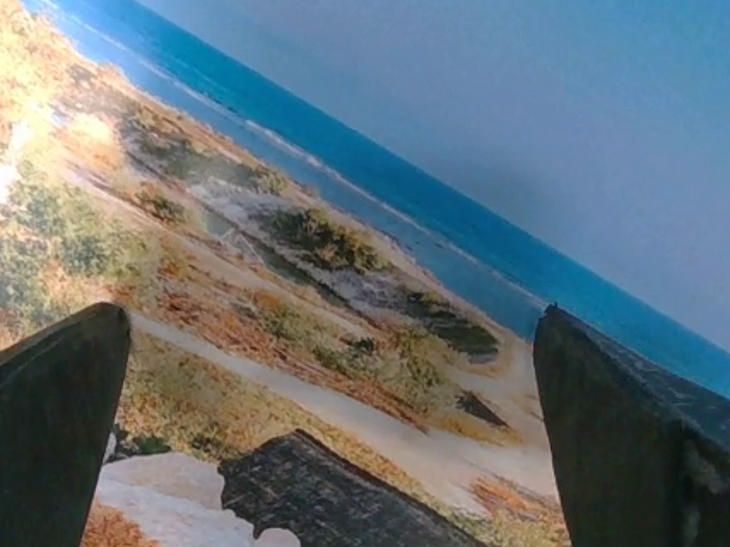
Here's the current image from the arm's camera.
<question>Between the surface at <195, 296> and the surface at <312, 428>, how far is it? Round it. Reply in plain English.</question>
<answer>Around 4 cm.</answer>
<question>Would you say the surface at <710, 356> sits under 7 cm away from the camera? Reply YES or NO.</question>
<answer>NO</answer>
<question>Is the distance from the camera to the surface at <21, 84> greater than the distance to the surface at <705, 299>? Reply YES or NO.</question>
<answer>NO</answer>
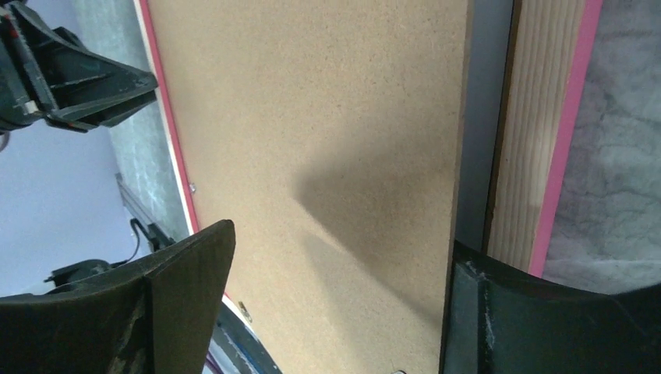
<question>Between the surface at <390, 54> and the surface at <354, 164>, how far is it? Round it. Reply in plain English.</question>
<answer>Around 4 cm.</answer>
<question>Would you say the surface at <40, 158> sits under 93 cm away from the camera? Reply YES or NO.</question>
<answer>YES</answer>
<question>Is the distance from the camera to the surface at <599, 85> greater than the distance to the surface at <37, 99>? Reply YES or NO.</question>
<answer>NO</answer>
